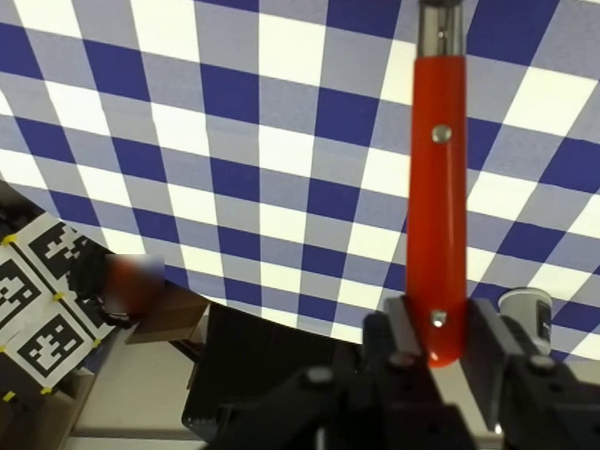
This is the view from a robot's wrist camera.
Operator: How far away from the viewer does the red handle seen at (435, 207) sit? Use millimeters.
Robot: 158 mm.
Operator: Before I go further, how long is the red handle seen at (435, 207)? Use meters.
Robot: 0.087 m.
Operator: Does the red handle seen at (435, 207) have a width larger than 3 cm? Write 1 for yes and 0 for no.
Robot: 0
